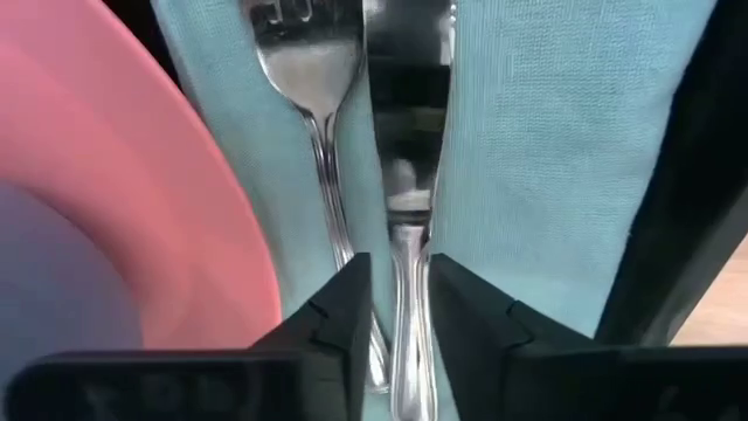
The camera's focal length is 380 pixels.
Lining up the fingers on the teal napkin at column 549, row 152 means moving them 3.4 centimetres right and 3.6 centimetres up.
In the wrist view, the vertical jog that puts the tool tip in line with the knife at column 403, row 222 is 1.6 centimetres up.
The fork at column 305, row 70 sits 6.1 centimetres from the gripper's fingertips.
